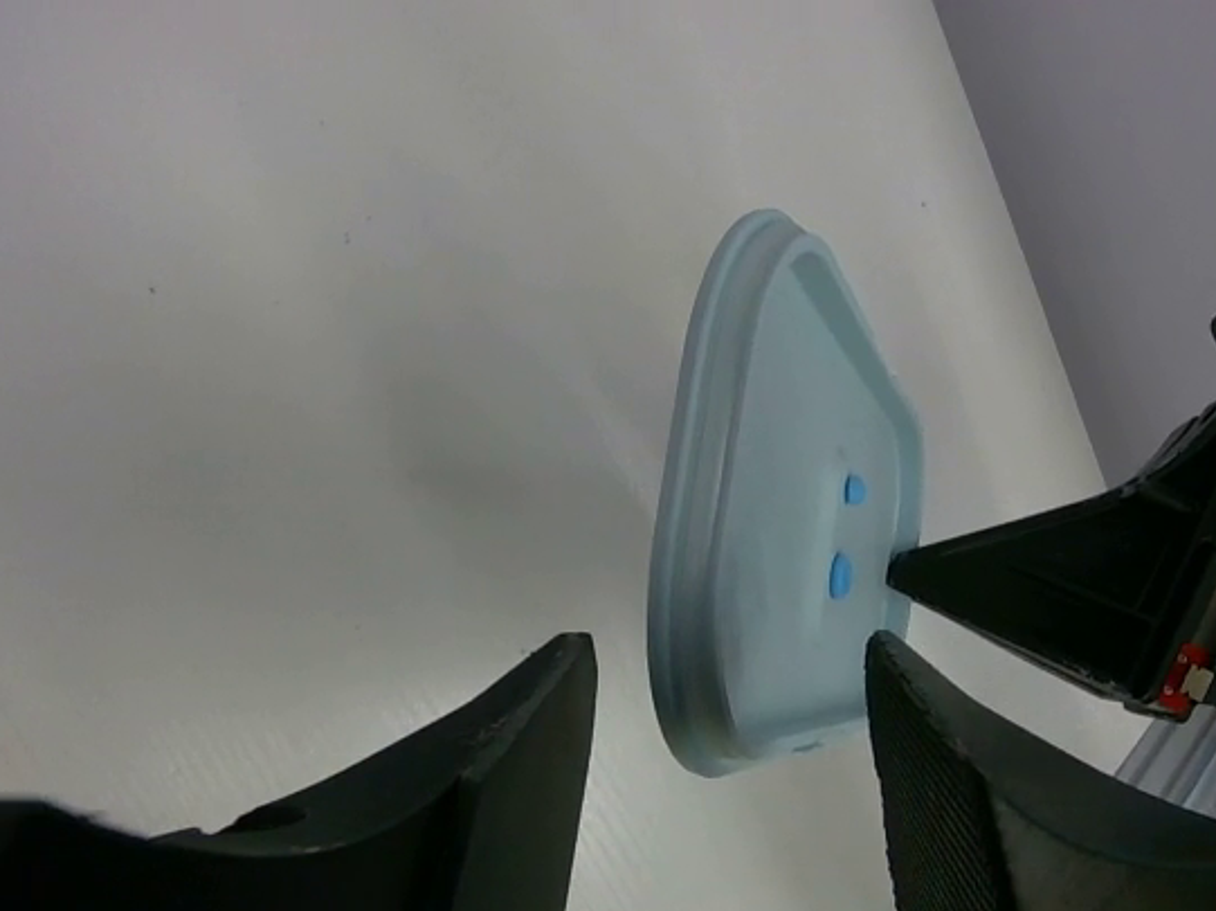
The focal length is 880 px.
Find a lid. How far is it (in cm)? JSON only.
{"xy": [787, 511], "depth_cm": 17.7}
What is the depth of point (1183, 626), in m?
0.256
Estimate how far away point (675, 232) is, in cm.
38.7
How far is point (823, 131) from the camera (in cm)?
45.0
